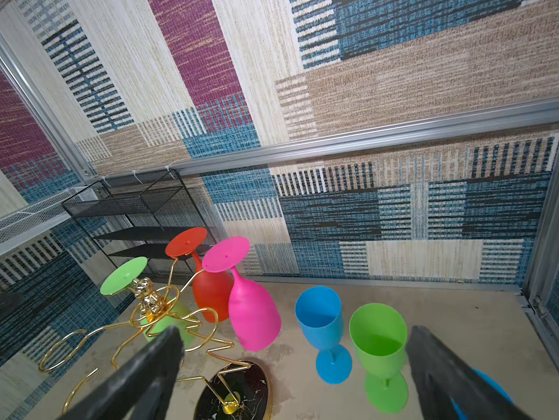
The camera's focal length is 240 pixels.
Query: In this image, is pixel 489,178 over 200 mm away from the camera?
1: Yes 2: No
Result: 1
Query: Distance from pixel 38,41 to pixel 516,274?
1: 2389 mm 2: 1251 mm
Result: 2
Query: How far into the scene is pixel 205,97, counting from the camera?
1: 1084 mm 2: 2160 mm 3: 544 mm 4: 273 mm
Result: 3
Query: What's the camera depth reading for pixel 452,363?
1: 40 mm 2: 69 mm
Result: 2
Query: Distance of pixel 67,265 from the lens?
1: 778 mm 2: 362 mm 3: 168 mm
Result: 1
Query: Next: pixel 38,41 or pixel 337,123, which is closer to the camera?
1: pixel 337,123 2: pixel 38,41
Result: 1
